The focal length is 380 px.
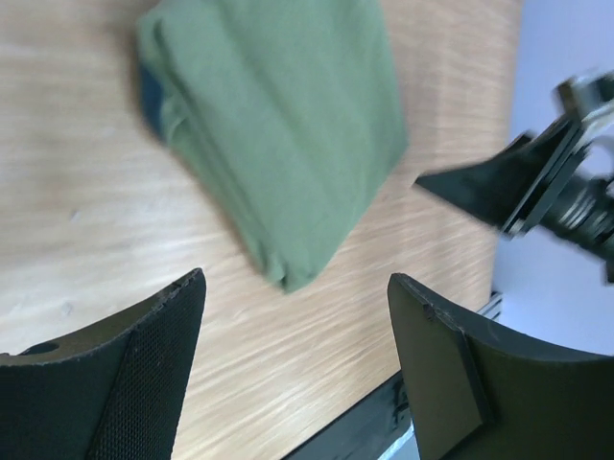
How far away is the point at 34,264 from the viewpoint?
7.94 inches

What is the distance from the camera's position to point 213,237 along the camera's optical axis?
278 millimetres

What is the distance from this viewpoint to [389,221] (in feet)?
1.450

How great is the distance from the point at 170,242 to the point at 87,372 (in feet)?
0.648

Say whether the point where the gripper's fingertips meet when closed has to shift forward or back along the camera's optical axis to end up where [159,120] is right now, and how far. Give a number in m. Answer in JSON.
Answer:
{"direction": "forward", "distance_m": 0.074}

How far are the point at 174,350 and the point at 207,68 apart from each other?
0.170 meters

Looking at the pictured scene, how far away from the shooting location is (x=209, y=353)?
0.959ft

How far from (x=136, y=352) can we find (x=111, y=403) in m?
0.013

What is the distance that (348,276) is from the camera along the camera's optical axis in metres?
0.403

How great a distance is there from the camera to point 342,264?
393 millimetres

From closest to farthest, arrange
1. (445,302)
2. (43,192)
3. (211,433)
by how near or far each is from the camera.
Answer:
(445,302)
(43,192)
(211,433)

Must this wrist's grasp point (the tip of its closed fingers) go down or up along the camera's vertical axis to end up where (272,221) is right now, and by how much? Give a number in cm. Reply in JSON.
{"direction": "up", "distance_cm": 2.6}

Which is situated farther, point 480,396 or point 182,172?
point 182,172

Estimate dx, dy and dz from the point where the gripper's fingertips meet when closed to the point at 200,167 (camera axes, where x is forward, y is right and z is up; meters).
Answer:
(0.104, -0.069, 0.062)

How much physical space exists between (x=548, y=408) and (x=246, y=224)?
0.239 meters

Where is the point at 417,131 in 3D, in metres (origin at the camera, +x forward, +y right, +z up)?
(0.457, 0.134, 0.122)

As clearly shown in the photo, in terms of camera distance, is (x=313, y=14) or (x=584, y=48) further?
(x=584, y=48)

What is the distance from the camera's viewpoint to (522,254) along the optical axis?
0.742 metres

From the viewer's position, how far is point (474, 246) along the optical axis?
64.3 centimetres

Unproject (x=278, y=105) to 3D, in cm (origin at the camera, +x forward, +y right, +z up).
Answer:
(27.0, -2.1, 9.1)

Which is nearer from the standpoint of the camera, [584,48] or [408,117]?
[408,117]

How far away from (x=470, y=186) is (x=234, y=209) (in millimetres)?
198

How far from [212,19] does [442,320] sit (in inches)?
8.29

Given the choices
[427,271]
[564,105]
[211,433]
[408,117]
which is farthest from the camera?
[427,271]

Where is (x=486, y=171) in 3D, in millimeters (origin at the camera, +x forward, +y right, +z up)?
(313, 150, 51)

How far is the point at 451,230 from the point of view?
22.35 inches

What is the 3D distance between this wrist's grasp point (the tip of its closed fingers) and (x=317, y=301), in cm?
23.0
